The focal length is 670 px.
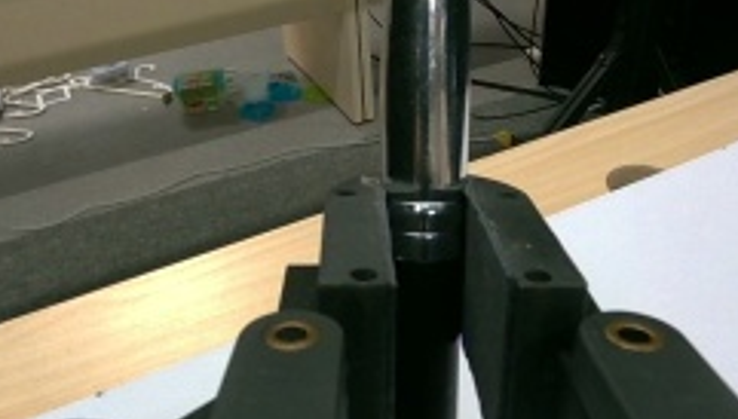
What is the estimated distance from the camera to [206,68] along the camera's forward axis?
2007 millimetres

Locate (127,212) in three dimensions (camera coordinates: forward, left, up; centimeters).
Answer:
(156.6, 57.1, -0.6)

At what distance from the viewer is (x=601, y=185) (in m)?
0.436

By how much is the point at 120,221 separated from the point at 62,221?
0.470 ft

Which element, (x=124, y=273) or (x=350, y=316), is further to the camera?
(x=124, y=273)

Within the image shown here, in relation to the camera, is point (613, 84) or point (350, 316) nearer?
point (350, 316)

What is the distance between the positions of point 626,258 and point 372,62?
1423mm

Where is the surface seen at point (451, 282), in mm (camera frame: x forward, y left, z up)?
(98, -12, -11)

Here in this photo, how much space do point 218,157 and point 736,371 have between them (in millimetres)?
1562

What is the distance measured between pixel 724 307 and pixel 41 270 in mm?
1397

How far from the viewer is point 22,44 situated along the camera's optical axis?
1.344 m

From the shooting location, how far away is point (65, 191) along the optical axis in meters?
1.654

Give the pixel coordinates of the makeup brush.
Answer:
(427,50)

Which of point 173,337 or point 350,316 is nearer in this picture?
point 350,316

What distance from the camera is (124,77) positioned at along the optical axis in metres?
2.182

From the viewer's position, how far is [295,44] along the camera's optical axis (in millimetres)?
1997

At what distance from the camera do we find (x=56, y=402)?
323 mm

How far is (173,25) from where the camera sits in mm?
1445
